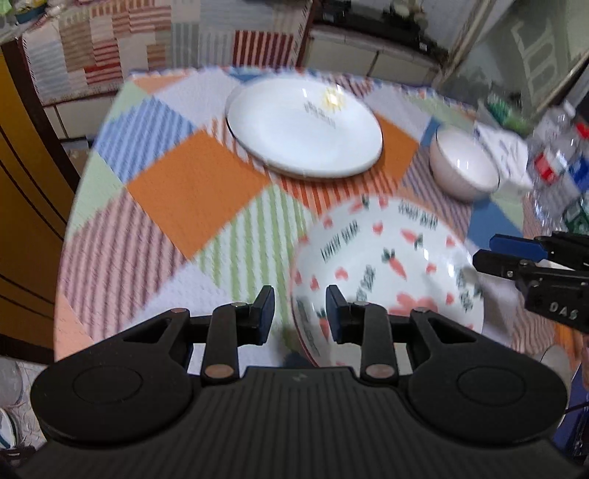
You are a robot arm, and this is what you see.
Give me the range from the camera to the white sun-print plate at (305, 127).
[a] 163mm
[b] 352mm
[b] 352mm
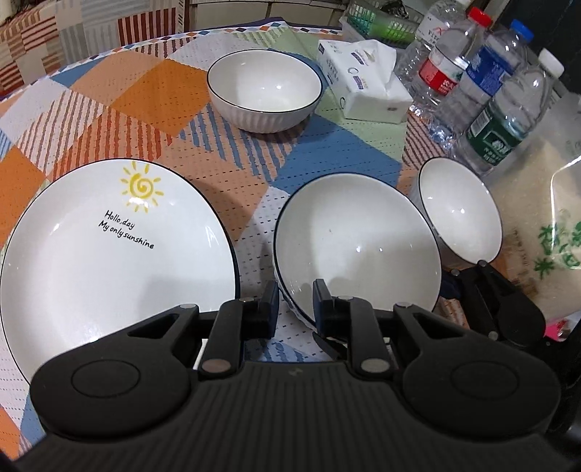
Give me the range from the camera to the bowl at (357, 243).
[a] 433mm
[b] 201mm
[b] 201mm
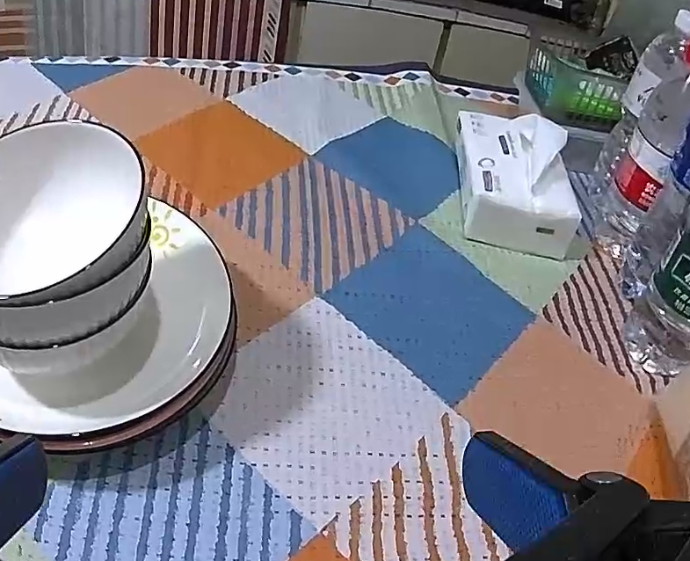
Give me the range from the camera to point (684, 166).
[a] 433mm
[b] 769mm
[a] 433mm
